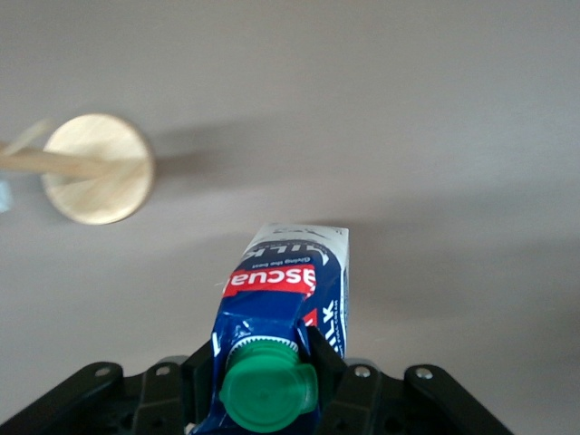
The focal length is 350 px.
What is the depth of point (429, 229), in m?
0.400
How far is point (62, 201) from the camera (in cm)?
40.3
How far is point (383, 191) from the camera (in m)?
0.399
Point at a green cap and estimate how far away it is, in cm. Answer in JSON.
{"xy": [268, 389], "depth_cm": 11.8}
